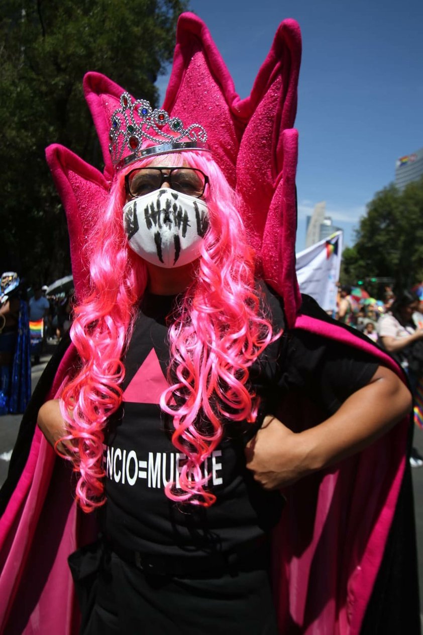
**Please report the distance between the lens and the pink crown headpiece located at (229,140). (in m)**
about 1.237 m

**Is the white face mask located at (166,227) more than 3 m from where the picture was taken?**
no

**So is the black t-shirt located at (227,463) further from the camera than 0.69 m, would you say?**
yes

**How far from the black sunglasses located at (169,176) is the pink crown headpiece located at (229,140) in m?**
about 0.171 m

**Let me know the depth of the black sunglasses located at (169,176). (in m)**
about 1.142 m

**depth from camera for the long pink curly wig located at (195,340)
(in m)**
about 1.097 m

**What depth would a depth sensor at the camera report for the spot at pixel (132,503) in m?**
about 1.065 m

